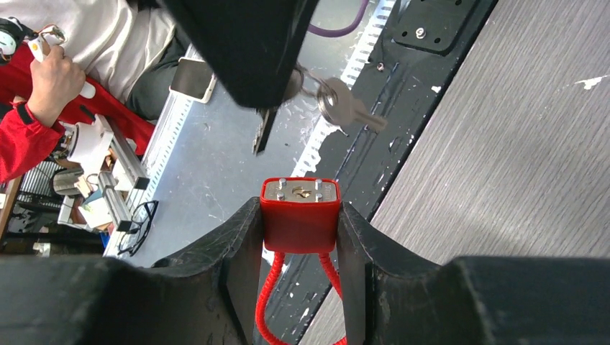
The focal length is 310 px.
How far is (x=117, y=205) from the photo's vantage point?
73.4 centimetres

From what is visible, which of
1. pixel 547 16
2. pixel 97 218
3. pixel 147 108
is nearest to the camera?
pixel 547 16

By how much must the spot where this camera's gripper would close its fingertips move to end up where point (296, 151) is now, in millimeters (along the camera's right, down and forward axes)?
(-10, -47, 267)

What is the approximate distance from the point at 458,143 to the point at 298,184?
0.212 metres

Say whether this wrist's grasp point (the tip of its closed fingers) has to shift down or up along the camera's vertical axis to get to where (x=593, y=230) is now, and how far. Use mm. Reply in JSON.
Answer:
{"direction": "down", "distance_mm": 24}

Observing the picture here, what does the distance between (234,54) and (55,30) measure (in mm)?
956

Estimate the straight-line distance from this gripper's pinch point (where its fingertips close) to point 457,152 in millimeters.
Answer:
203

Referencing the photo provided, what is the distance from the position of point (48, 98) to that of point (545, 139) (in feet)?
3.284

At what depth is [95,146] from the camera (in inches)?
32.95

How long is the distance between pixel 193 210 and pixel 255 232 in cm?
47.6

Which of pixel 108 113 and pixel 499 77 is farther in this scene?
pixel 108 113

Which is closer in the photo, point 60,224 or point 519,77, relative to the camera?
point 519,77

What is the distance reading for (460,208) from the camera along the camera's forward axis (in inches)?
10.93

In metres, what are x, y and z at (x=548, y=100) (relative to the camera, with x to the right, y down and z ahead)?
(0.196, -0.059, 0.250)

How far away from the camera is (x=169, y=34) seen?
0.903 m

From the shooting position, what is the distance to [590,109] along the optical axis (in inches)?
9.15

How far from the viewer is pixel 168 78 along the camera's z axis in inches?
31.48

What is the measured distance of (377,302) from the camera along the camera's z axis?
6.1cm

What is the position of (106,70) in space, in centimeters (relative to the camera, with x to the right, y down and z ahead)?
(-54.9, -28.2, 84.5)

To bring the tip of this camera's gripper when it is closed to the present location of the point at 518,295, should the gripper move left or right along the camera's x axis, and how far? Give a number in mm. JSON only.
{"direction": "right", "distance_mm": 25}

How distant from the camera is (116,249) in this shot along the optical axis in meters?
0.720

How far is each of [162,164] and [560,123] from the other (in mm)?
661

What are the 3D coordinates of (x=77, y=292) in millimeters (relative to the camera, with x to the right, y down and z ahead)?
(-24, 12, 32)

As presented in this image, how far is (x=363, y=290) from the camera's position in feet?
0.242

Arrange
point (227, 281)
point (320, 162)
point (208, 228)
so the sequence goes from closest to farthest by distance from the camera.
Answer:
1. point (227, 281)
2. point (320, 162)
3. point (208, 228)

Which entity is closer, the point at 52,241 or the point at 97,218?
the point at 97,218
